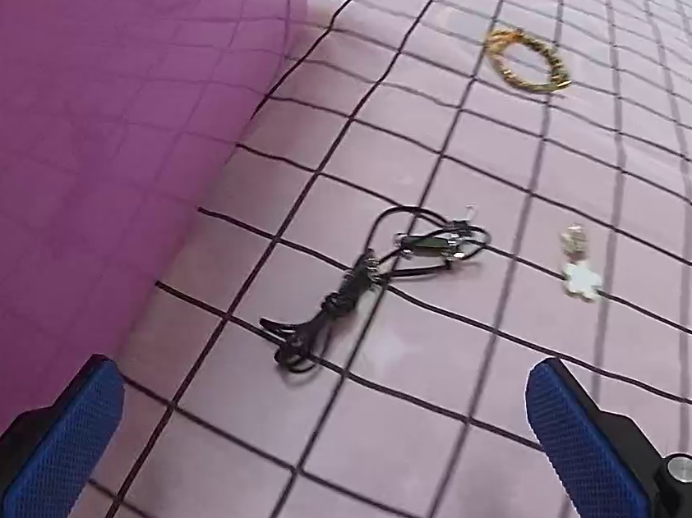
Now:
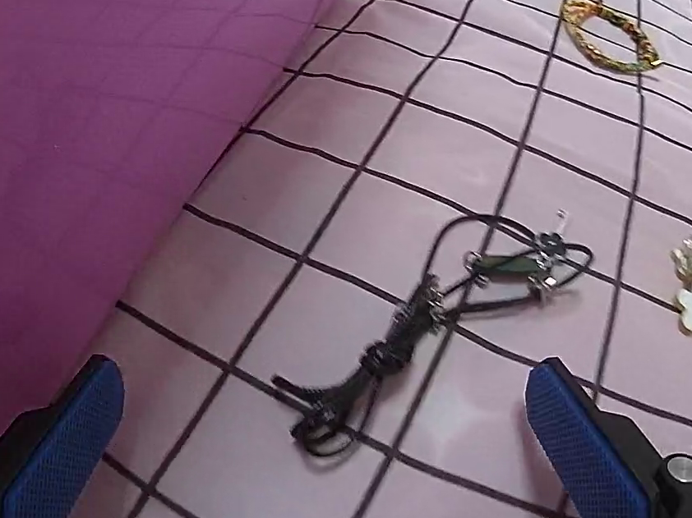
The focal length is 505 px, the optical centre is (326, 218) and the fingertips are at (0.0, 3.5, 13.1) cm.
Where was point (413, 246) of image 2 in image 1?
[356, 230]
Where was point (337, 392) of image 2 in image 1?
[305, 327]
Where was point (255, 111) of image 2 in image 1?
[241, 130]
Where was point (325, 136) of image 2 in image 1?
[291, 148]
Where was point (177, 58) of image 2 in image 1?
[190, 93]
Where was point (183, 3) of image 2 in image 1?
[182, 39]
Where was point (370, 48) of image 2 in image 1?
[325, 77]
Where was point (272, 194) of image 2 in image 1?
[252, 192]
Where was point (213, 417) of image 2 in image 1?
[204, 374]
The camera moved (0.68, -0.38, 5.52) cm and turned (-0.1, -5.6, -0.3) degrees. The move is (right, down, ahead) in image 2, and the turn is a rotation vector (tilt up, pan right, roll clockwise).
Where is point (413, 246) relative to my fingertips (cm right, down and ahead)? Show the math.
Match in image 1: (356, 230)
Lens distortion: too large to triangulate
Depth by eye ≈ 14.9 cm
Right of the camera = (x − centre x) × depth / focal length = (413 − 326) × 14.9 / 505 = 2.6 cm
Down from the camera = (y − centre y) × depth / focal length = (246 − 218) × 14.9 / 505 = 0.8 cm
Offset = (right, down, depth) − fingertips = (2.6, 0.8, 14.9) − (0.0, 3.5, 13.1) = (2.6, -2.7, 1.8) cm
Would closing now pinch that exact spot? no
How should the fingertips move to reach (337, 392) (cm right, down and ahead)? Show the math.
Match in image 1: (305, 327)
Lens distortion: small
Without the rotation = (305, 327) rotated by (0.1, 5.6, 0.3) degrees = (354, 326)
Disparity in y = 326 − 392 = -66 px
Pixels from centre = 326 − 218 = 108 px
Depth = (focal length × move down − pixels from centre × move ahead) / disparity = (505 × (-0.38) − 108 × 5.52) / (-66) = (-191.9 − 596.16) / (-66) = -788.06 / (-66) = 11.9 cm
Right of the camera ≈ 0.3 cm
Down from the camera ≈ 4.3 cm
Offset = (right, down, depth) − fingertips = (0.3, 4.3, 11.9) − (0.0, 3.5, 13.1) = (0.3, 0.8, -1.2) cm
Would closing now pinch that exact spot? yes
